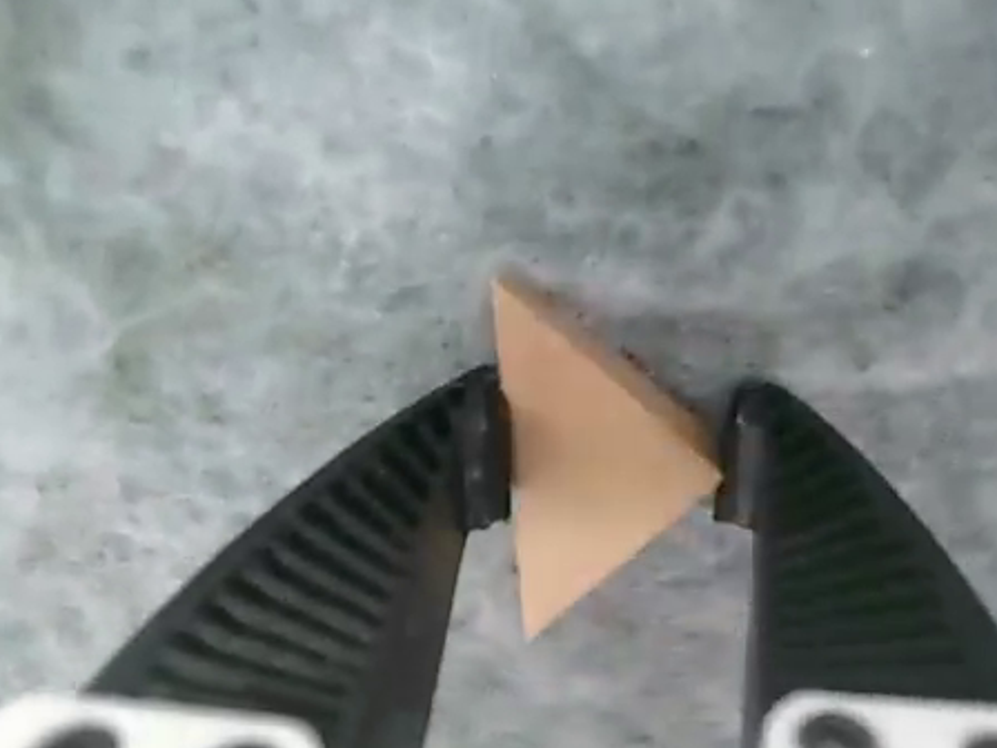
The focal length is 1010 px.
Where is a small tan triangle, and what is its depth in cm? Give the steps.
Location: (586, 479)
Edges: (512, 457), (710, 438)
Apparent span = √((710 − 512)² + (457 − 438)²) = 199 px
Real span ≈ 2.3 cm
Distance = focal length × real span ÷ apparent span = 1010 × 2.3 ÷ 199 = 11.7 cm
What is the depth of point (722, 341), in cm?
11.9
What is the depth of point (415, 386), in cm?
12.1
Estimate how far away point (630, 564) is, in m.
0.131
